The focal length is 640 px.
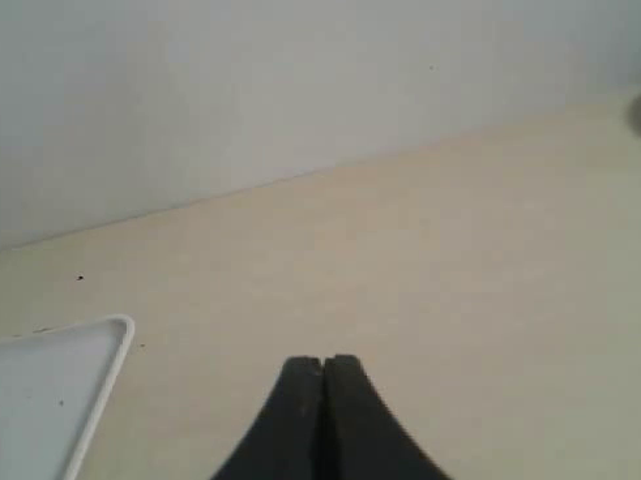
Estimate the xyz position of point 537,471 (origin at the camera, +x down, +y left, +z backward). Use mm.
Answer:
(112, -105, -319)

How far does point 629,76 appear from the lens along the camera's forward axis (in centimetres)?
64.5

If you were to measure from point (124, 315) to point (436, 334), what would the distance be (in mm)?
263

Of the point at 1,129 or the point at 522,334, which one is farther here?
the point at 1,129

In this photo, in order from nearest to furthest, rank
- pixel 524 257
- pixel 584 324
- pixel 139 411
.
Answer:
1. pixel 584 324
2. pixel 139 411
3. pixel 524 257

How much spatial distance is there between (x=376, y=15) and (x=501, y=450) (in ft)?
1.328

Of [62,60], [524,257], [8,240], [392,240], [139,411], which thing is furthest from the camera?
[8,240]

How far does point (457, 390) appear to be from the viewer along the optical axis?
0.376 meters

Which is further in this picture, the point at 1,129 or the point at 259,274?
the point at 1,129

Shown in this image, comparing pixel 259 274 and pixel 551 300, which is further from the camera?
pixel 259 274

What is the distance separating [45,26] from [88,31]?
0.122ft

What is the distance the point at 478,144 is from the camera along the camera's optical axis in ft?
2.119

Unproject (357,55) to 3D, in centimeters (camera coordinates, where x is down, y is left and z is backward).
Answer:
(-17.5, -3.5, -60.8)

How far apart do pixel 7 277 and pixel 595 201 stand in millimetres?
549

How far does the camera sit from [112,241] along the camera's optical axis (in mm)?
657

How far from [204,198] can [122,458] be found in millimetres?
344

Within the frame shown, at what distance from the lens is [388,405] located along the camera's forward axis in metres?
0.379

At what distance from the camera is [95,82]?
0.606 meters

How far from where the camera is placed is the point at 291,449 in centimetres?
8.5

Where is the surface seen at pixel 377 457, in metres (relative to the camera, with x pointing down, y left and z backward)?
(0.027, -0.007, -0.082)

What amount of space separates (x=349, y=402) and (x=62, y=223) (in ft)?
2.188

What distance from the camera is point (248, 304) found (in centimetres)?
50.4

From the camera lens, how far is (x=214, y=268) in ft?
1.845
